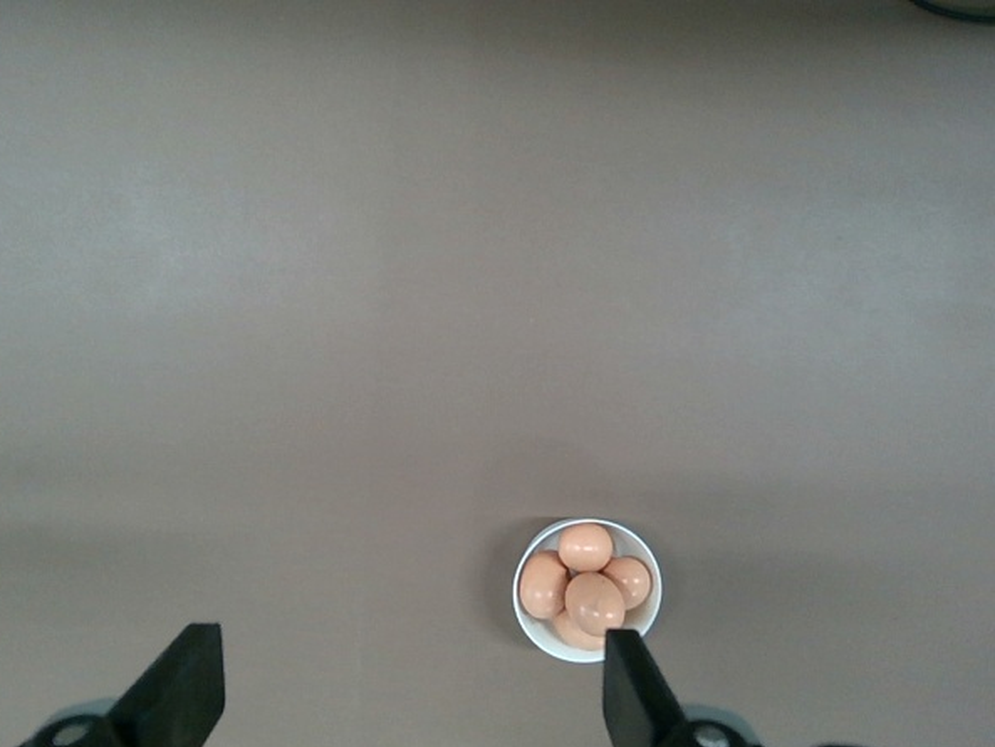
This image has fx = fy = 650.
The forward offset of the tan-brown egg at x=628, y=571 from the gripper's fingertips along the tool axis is 13.4 inches.
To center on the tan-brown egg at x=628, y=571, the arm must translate right.
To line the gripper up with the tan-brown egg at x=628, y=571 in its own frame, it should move 5.8 inches right and 4.4 inches down.
